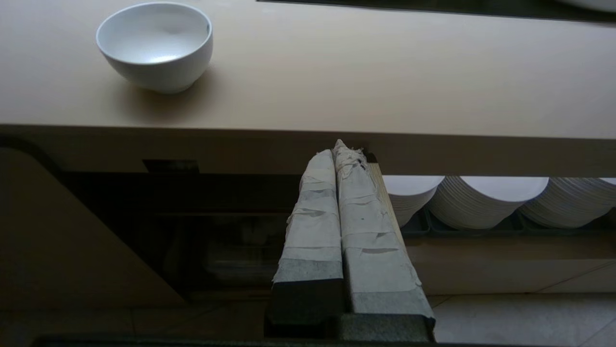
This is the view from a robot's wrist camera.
Operator: Please report how much more distance separates the camera from the spot at pixel (x=509, y=104) than from the spot at pixel (x=196, y=57). (in centimetres) Reply in plain English.
Robot: It's 8.2 cm farther away.
Operator: Estimate the distance that separates the spot at pixel (x=475, y=253) and the dish at (x=156, y=45). (in centimetres) Reply in plain English.
Robot: They're about 87.3 cm apart.
Operator: what is distance of the dish at (x=156, y=45) to the camera
(in centimetres) Reply in plain English.
Robot: The depth is 35.8 cm.
Operator: Verify: the spot at pixel (x=485, y=303) has smaller depth from the camera than the spot at pixel (x=475, y=253). (yes/no)
Robot: no
Operator: Camera-wise, the spot at pixel (x=413, y=54) or the spot at pixel (x=212, y=81), which is closer? Reply in plain English.
Robot: The spot at pixel (x=212, y=81), it seems.
Operator: Camera distance of the spot at pixel (x=331, y=124)? (in centimetres) Reply in plain English.
Robot: I'd estimate 34.1 cm.
